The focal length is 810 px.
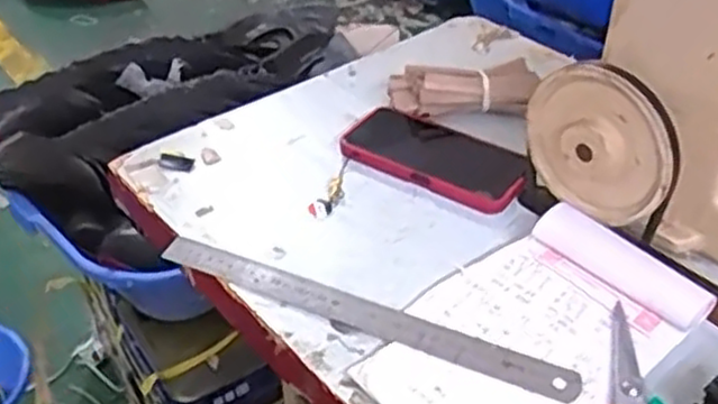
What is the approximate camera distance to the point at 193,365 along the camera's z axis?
108.1 centimetres

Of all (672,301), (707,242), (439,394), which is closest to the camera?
(439,394)

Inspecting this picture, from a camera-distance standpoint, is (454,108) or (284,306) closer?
(284,306)

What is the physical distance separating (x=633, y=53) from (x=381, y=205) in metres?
0.235

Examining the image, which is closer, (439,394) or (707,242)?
(439,394)

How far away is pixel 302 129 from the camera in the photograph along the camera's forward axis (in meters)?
0.780

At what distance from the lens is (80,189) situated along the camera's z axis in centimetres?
108.3

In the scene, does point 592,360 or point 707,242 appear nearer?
point 592,360

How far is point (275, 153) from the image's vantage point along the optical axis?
0.755 m

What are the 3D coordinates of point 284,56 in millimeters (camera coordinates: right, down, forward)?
(-128, -252, 1387)

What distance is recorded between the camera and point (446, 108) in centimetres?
78.0

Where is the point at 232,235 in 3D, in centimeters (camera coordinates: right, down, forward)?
(-10.6, 2.8, 66.9)

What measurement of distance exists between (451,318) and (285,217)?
0.176m

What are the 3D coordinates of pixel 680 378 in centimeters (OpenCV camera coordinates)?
(21.4, 11.8, 55.2)

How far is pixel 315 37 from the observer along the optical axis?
1370mm

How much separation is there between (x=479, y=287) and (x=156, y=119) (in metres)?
0.698

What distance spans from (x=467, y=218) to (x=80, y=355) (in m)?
1.089

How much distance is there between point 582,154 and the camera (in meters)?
0.616

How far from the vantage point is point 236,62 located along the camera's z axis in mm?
1327

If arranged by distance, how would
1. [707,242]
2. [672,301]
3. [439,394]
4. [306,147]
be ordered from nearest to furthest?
[439,394] < [672,301] < [707,242] < [306,147]

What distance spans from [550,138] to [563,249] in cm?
8.7

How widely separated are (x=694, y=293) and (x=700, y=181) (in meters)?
0.092

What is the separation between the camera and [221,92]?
1231 mm
